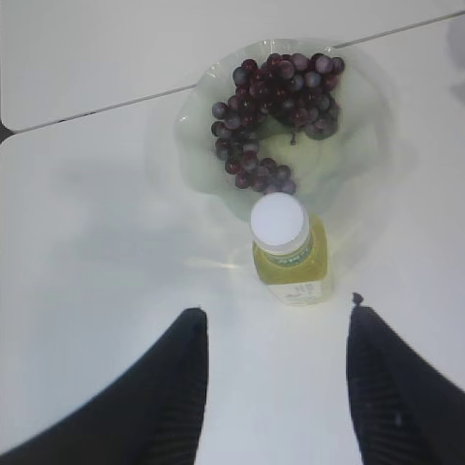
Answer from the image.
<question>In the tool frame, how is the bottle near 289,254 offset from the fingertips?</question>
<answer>Right: 0.4 in; down: 2.9 in; forward: 8.0 in</answer>
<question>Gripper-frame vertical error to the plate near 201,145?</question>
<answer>Down: 1.8 in</answer>
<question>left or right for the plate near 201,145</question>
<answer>Left</answer>
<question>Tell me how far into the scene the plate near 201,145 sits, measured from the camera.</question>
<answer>21.4 in</answer>
